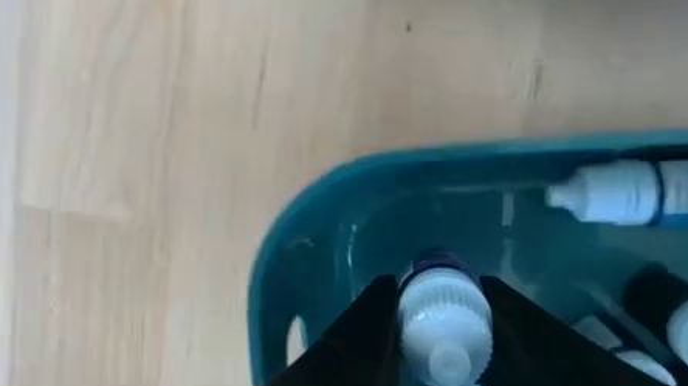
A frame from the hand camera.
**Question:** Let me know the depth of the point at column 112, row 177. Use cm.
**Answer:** 15.3 cm.

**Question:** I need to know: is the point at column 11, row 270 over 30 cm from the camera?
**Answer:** No.

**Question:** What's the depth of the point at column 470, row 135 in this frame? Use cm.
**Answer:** 14.1 cm.

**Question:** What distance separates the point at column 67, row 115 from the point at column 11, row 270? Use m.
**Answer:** 0.051 m.

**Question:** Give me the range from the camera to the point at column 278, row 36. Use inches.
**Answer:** 5.6 in.

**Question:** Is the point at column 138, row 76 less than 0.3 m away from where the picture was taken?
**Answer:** Yes.

